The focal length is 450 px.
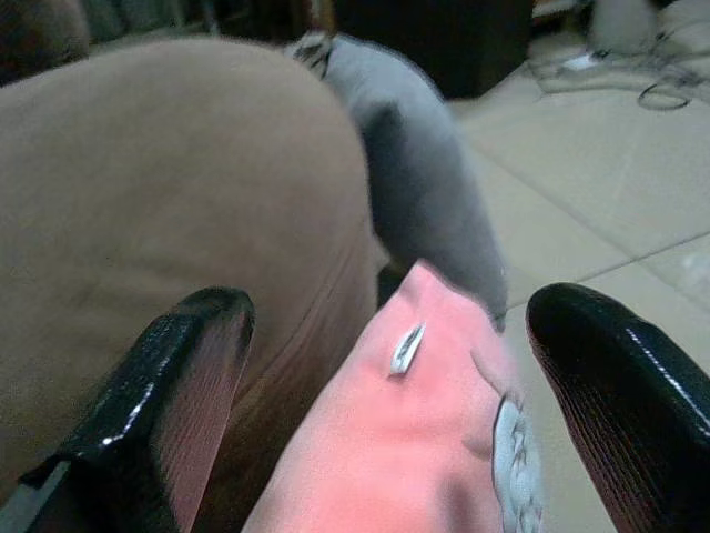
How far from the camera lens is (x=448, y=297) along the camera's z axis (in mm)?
263

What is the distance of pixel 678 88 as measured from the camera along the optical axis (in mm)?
1156

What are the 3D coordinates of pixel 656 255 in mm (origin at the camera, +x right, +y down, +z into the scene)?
(491, -14, 744)

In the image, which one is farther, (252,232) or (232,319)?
(252,232)

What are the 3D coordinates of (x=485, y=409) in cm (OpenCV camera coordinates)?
(6.1, 6.8, 21.5)

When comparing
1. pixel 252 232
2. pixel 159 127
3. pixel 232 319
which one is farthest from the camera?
pixel 159 127

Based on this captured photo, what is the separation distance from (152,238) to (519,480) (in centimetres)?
22.4

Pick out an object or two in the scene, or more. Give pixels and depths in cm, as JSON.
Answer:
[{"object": "small tag", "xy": [406, 347], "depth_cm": 22.2}]

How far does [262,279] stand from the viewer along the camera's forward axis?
9.40 inches

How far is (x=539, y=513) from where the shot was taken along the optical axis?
0.242 meters

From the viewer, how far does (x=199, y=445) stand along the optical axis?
0.074 meters

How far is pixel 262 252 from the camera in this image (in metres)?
0.248

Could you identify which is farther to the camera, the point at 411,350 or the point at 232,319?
the point at 411,350

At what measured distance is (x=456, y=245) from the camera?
22.46 inches

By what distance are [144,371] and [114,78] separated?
42.4 cm

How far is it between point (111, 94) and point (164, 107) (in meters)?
0.065

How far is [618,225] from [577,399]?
842 mm

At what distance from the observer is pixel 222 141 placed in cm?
30.6
